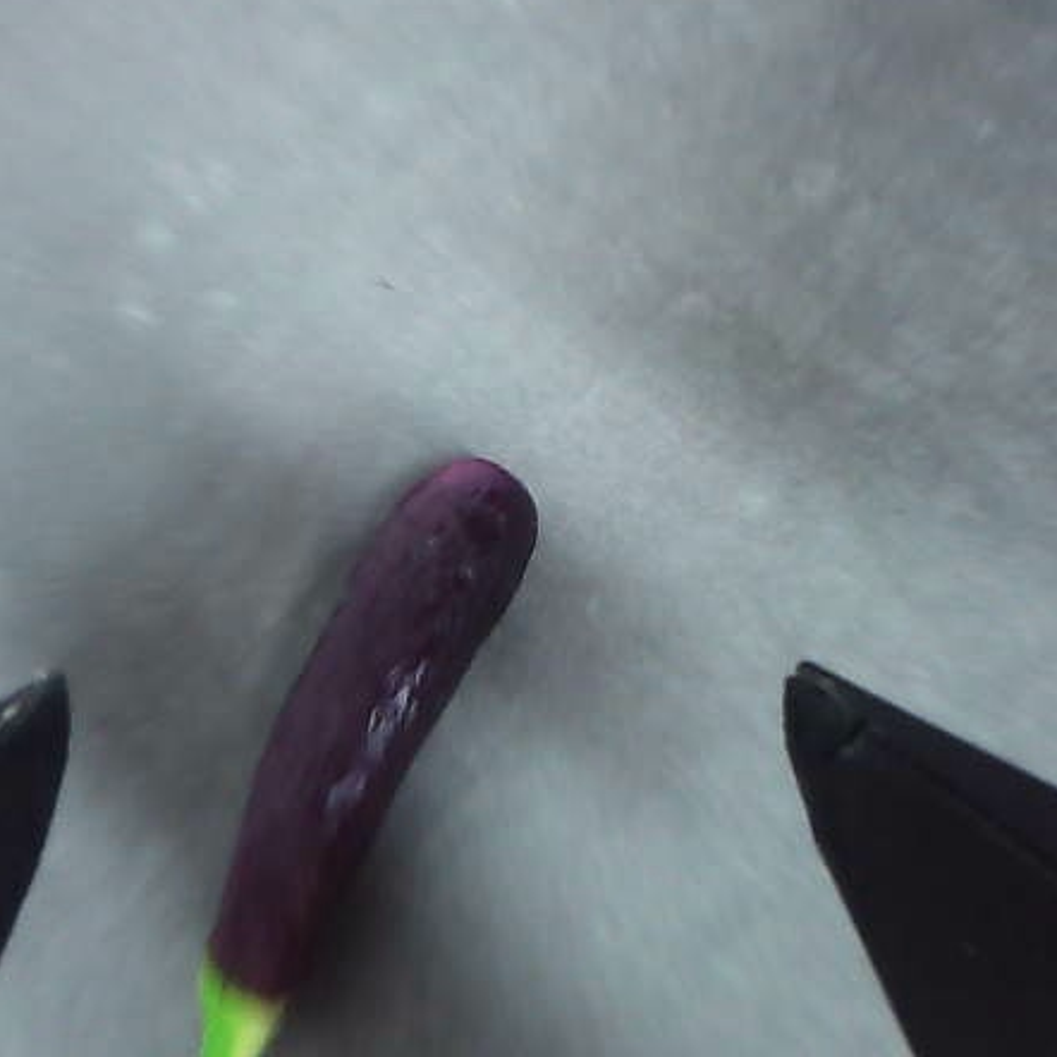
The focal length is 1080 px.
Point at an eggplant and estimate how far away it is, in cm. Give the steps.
Position in the image: (431, 584)
Opposite edges: (204, 1001), (496, 465)
Span in the image = √((496 - 204)² + (1001 - 465)²) = 610 px
Actual span ≈ 15.8 cm
Distance = focal length × actual span / span in the image = 1080 × 15.8 / 610 = 28.0 cm
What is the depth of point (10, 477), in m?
0.37
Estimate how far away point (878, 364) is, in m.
0.33
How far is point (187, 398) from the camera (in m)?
0.37
